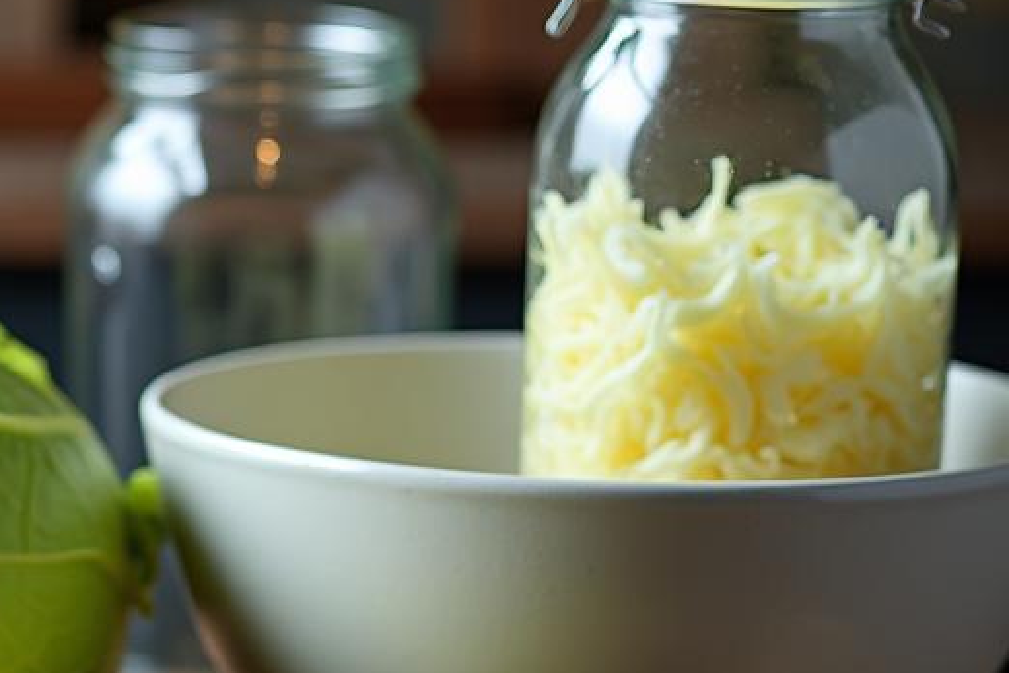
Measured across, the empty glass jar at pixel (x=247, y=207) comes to 0.14 m.
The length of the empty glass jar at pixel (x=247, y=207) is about 0.23 m.
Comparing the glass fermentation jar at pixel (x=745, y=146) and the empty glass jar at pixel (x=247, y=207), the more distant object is the empty glass jar.
